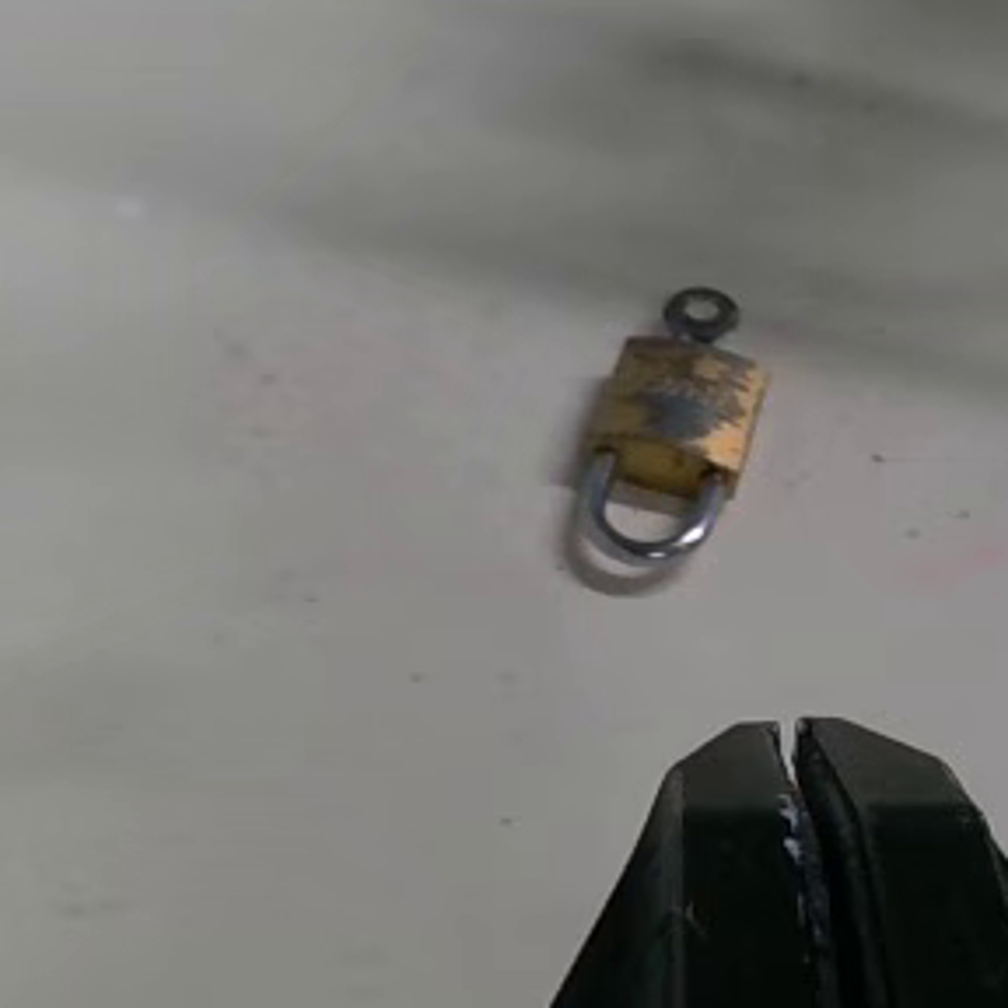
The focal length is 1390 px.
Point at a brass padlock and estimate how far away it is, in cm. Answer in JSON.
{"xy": [680, 400], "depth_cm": 20.3}
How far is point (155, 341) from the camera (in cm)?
21.2
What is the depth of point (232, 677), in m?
0.180
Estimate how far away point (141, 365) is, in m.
0.208
